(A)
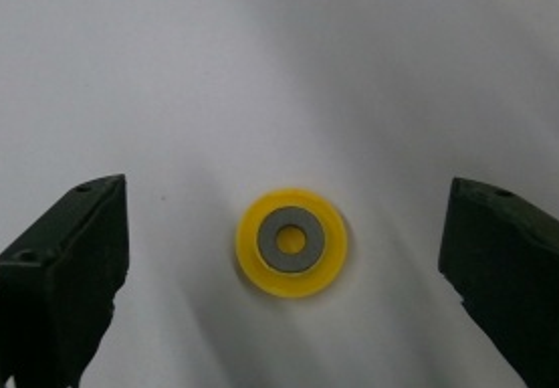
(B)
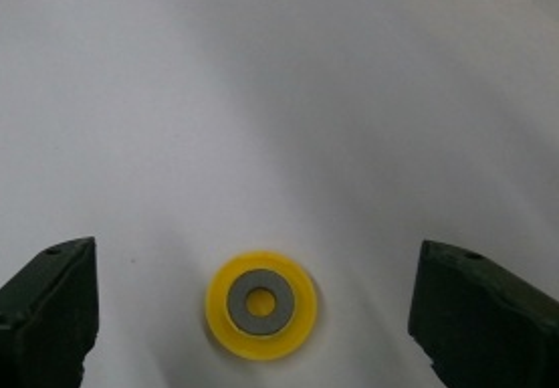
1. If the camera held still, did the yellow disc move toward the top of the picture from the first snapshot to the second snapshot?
no
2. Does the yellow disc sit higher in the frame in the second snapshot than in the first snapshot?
no
